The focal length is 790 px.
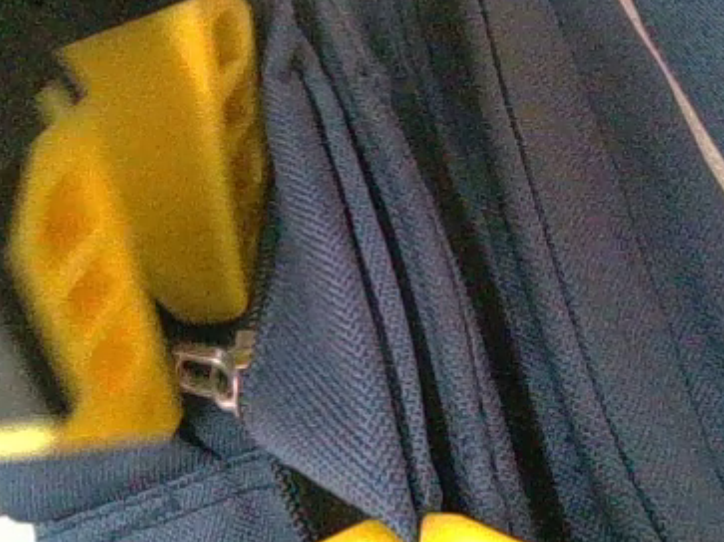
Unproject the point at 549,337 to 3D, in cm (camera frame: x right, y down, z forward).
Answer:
(3.2, 1.1, 13.4)

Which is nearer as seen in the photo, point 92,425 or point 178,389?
point 92,425

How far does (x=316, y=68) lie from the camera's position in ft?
0.453

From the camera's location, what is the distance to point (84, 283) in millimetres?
102

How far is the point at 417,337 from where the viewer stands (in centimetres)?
12.2

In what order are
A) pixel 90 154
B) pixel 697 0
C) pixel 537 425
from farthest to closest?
pixel 697 0, pixel 537 425, pixel 90 154

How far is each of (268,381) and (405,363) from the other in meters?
0.020

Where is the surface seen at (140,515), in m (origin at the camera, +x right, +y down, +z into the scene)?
(-0.040, 0.044, 0.144)

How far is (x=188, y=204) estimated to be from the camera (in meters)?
0.133

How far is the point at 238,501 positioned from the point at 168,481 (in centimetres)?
1.3

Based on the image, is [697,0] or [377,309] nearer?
[377,309]

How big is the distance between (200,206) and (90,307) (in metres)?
0.035

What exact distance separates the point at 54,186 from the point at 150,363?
0.037 m

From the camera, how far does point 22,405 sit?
3.73 inches

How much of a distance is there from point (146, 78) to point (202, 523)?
0.254 feet

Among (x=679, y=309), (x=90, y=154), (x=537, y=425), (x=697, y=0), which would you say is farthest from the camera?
(x=697, y=0)

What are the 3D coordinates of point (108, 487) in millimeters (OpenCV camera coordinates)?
(-45, 39, 143)

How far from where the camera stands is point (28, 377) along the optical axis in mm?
91

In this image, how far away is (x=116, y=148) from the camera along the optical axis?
0.128 m

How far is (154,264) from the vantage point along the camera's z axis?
0.473 feet

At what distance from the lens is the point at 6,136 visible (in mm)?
84

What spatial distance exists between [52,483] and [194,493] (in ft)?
0.084

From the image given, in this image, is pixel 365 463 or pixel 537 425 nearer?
pixel 365 463
